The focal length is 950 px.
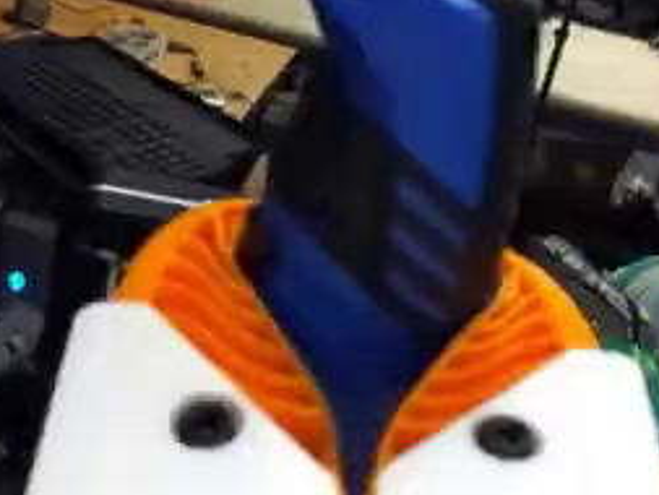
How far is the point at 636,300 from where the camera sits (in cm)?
110.7

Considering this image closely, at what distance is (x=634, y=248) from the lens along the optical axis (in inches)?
94.58

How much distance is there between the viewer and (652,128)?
2.038 metres

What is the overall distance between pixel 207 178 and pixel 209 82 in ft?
2.278

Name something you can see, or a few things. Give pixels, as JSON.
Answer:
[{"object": "blue screwdriver", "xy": [399, 199]}]

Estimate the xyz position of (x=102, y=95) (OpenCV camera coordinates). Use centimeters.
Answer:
(-26.6, -17.9, 110.7)

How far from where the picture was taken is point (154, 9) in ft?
6.775

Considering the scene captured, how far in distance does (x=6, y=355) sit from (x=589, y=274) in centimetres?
84.2

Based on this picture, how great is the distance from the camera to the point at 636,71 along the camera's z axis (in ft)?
7.824

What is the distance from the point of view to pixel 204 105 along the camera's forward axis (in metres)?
1.150

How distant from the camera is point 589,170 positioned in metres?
2.326

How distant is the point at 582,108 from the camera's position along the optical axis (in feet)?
6.703

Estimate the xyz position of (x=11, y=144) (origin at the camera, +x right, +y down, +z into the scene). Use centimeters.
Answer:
(-33.8, -11.0, 100.8)
